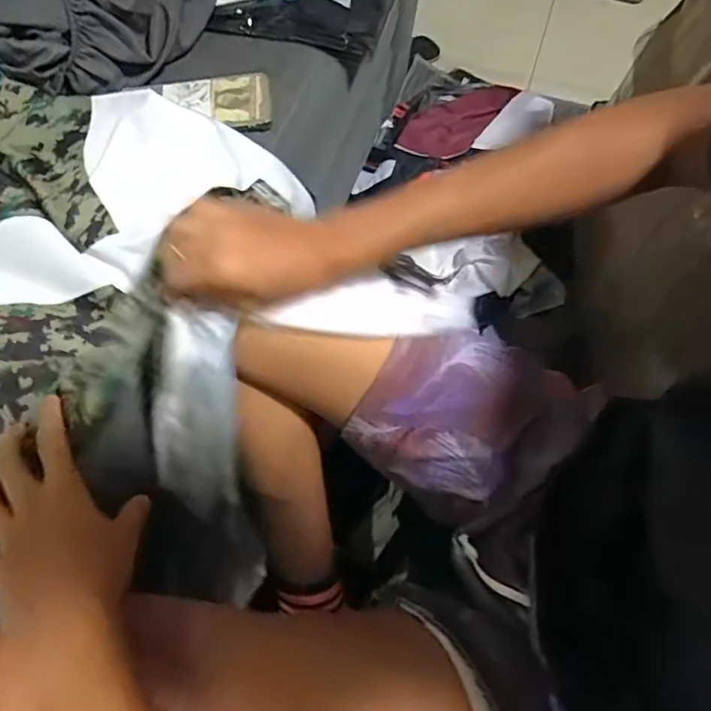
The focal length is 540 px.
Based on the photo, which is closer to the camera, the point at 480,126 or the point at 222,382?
the point at 222,382

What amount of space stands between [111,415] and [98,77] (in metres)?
0.37

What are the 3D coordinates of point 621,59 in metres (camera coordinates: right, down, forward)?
(0.526, -0.601, 1.093)

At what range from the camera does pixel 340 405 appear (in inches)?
18.03

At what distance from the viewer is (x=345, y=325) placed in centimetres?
41.6

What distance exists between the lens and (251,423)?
500mm

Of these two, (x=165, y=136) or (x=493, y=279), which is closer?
(x=165, y=136)

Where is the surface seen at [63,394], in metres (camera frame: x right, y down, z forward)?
(-0.214, 0.027, 0.372)

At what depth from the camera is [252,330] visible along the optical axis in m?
0.42

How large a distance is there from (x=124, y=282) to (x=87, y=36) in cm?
27.3

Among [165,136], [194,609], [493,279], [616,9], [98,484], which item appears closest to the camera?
[194,609]

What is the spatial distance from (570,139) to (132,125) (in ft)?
1.24

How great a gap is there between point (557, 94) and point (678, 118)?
0.90 meters

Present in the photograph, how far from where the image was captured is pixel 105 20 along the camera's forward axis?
48.9 centimetres

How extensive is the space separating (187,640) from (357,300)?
0.25m

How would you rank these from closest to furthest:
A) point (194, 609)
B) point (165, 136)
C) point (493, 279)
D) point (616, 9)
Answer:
point (194, 609), point (165, 136), point (493, 279), point (616, 9)

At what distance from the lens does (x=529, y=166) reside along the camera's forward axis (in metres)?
0.37

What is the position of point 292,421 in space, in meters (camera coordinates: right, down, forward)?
(-0.062, 0.058, 0.508)

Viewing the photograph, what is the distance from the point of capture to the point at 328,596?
56.4 cm

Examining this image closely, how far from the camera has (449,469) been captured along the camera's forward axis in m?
0.47

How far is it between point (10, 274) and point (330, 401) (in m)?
0.31

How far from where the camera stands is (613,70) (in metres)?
1.09

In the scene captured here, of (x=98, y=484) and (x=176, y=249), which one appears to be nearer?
(x=176, y=249)
